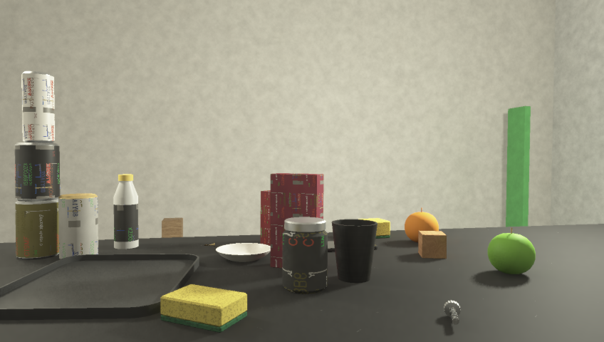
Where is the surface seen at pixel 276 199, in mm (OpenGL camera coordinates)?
(-46, -51, -748)

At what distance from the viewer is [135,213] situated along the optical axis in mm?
913

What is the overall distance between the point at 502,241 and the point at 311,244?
33.7 centimetres

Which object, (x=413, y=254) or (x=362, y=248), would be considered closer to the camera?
(x=362, y=248)

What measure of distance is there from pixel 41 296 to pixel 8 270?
0.202 metres

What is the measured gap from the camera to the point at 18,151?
0.793 metres

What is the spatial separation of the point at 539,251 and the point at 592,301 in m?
0.333

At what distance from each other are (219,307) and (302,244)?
0.164 metres

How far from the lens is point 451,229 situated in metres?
1.161

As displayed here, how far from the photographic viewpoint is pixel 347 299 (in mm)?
585

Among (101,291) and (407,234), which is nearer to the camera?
(101,291)

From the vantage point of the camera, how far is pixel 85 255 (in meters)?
0.785

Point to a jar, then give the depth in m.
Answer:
[305,255], 0.600 m

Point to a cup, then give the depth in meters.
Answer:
[354, 249], 0.655 meters

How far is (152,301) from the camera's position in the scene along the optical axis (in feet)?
1.850

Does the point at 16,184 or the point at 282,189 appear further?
the point at 16,184

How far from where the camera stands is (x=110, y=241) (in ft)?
3.220

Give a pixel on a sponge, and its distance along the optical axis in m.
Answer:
(204,307), 0.480 m

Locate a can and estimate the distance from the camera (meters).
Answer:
(37, 172), 0.796 meters

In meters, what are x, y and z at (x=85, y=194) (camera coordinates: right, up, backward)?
(-0.409, -0.045, -0.807)

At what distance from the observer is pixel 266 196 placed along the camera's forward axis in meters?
0.936
